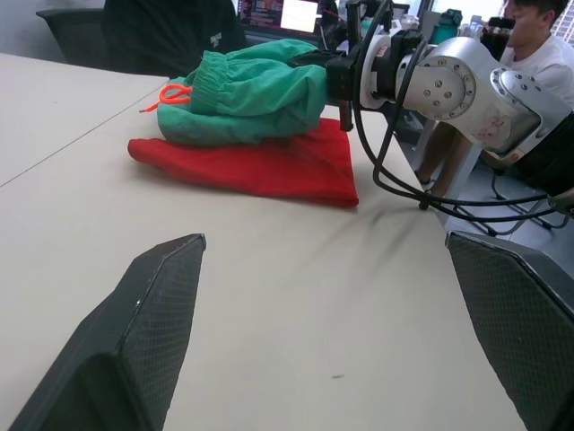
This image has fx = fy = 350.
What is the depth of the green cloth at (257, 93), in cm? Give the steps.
Actual size: about 17.2 cm
Edges: (158, 108), (325, 83)
Size in the image = sqrt((325 - 158)^2 + (108 - 83)^2) = 169 px
Depth = focal length * actual size / size in the image = 350 * 17.2 / 169 = 35.6 cm
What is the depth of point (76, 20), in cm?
84.5
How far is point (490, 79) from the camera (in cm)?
28.2
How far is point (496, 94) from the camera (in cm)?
27.7
